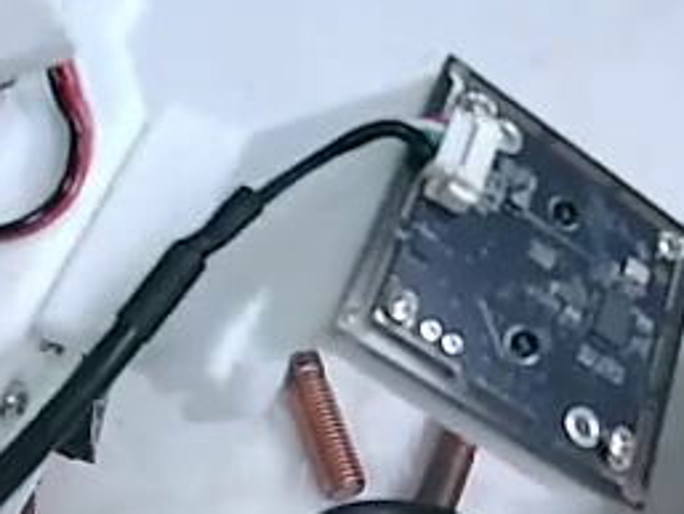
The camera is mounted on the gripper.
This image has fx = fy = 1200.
Query: How far back from the lens is pixel (453, 275)?
Result: 0.16 m.
Query: Which has the larger distance to the camera, pixel (137, 206) or pixel (395, 46)?
Result: Pixel (395, 46).
Query: Measure the straight-line distance from pixel (137, 206) to pixel (522, 382).
Result: 0.06 m.
Query: From pixel (514, 264), how far is pixel (395, 46)?
Result: 0.21 m.
Query: Pixel (522, 382) is how far from the camera?
Result: 0.16 m.
Query: What is the Euclidean distance between pixel (453, 275) and pixel (648, 390)?
Result: 0.03 m.
